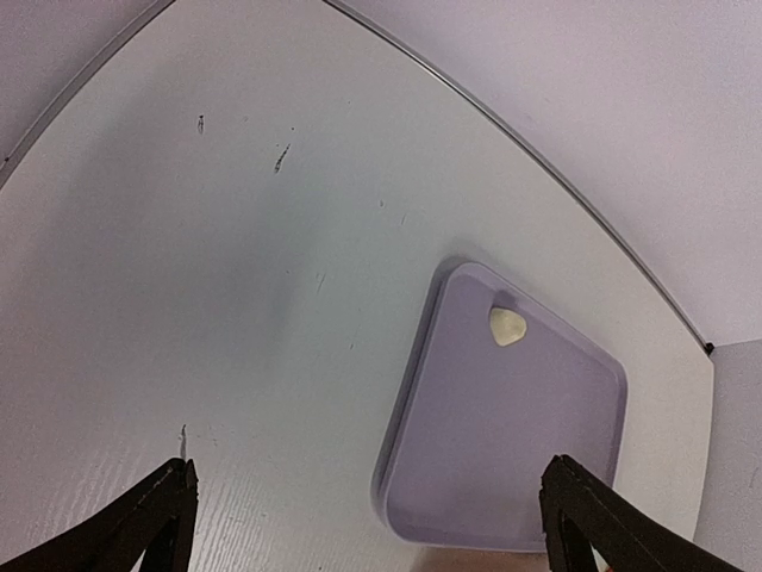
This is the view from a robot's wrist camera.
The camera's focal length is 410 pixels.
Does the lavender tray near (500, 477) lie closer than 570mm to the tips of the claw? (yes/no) Yes
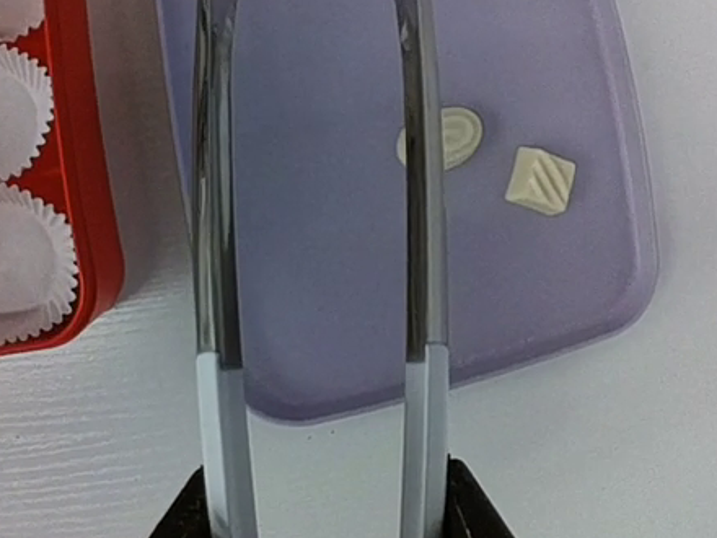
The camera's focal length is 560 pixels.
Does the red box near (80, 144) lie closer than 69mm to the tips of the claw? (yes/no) No
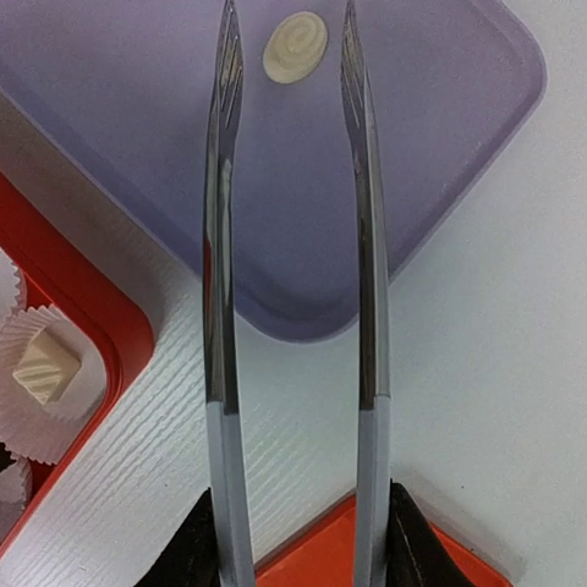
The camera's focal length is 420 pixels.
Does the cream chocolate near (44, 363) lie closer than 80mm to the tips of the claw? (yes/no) No
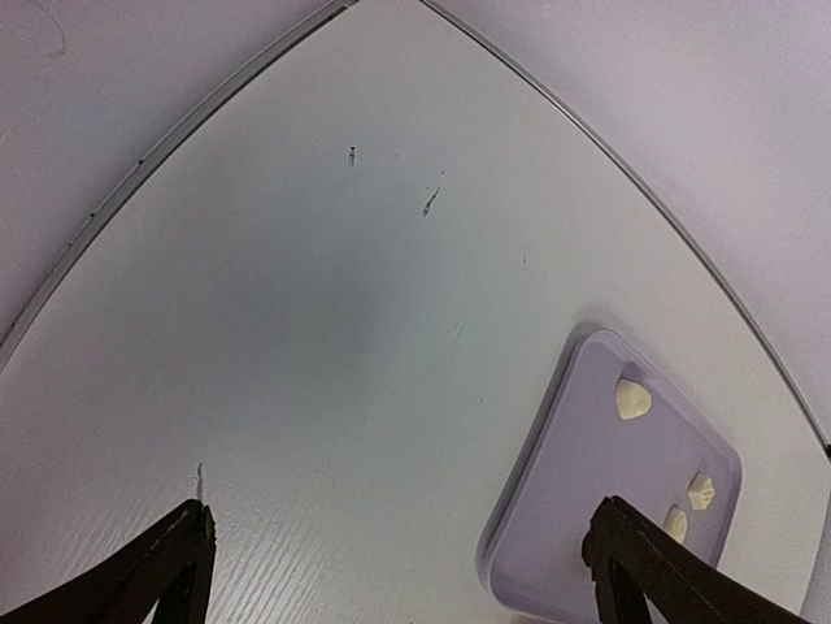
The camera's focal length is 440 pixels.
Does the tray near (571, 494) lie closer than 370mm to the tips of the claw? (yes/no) Yes
